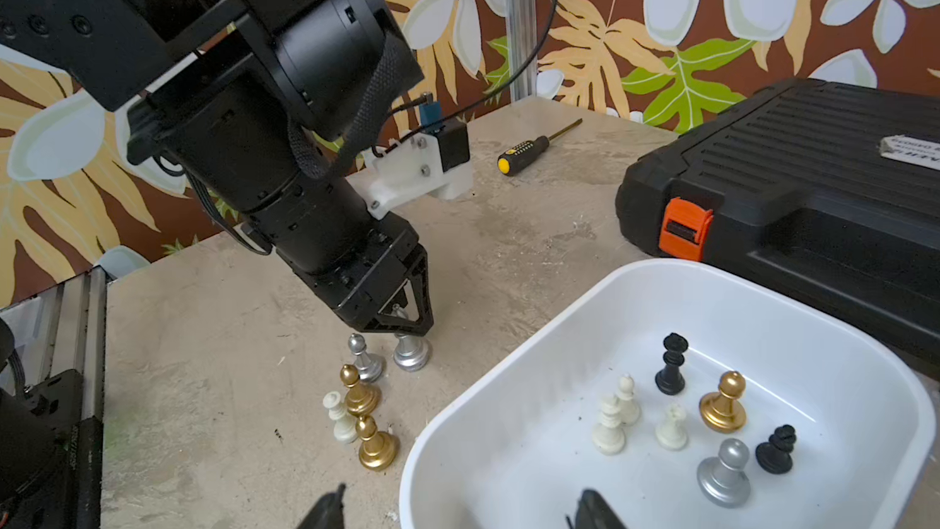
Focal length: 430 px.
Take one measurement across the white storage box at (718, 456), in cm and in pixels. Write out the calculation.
Physical size ≈ 22.8 cm
Opposite edges: (409, 456), (930, 456)
Size in pixels = 930 - 409 = 521 px
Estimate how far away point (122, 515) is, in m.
0.29
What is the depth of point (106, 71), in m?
0.17
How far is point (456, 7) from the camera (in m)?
0.69
